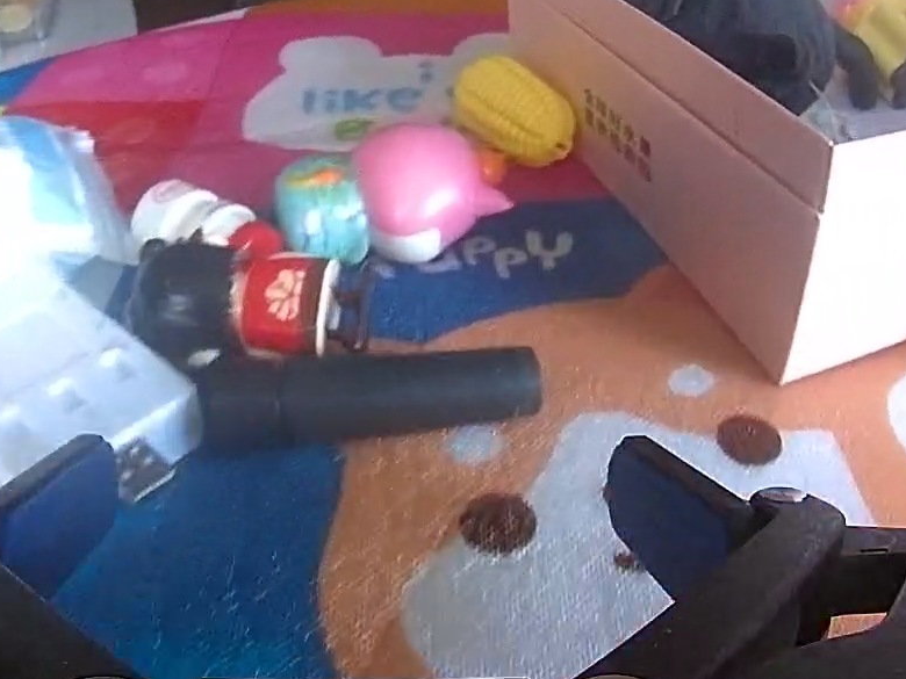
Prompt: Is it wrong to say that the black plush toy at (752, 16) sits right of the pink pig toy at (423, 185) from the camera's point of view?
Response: No

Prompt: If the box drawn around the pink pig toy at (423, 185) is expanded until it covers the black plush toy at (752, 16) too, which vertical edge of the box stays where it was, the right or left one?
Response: Left

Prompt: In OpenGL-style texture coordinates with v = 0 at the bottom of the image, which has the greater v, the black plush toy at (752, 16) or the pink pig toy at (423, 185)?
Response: The black plush toy

